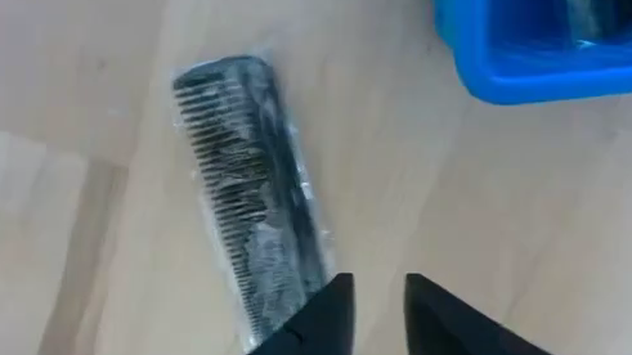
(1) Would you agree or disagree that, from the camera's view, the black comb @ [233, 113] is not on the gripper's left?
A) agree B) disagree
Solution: B
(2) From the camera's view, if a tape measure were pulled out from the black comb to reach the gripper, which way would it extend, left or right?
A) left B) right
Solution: B
